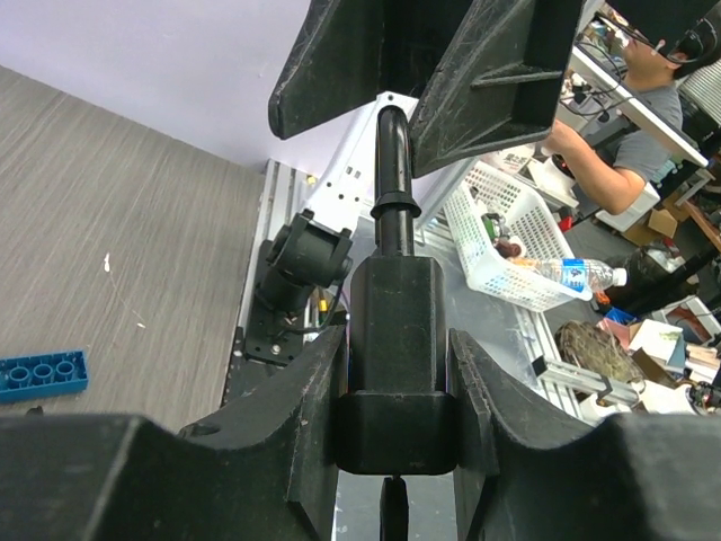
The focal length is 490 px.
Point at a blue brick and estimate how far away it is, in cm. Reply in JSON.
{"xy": [38, 377], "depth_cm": 40.9}
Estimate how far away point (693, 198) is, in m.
4.372
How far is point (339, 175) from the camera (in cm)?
53.2
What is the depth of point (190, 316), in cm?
55.5
